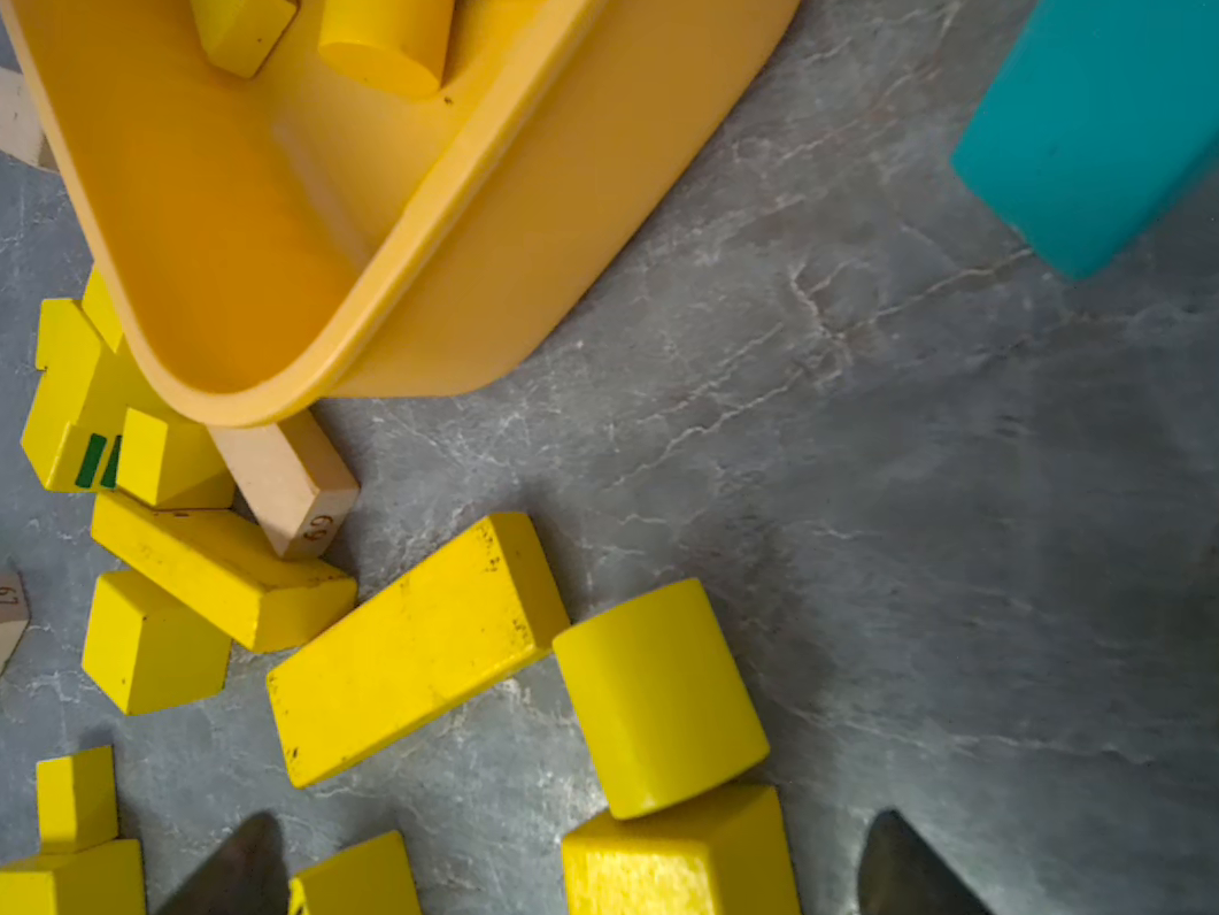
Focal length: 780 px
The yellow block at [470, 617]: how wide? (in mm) 30 mm
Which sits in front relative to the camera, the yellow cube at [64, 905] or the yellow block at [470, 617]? The yellow block
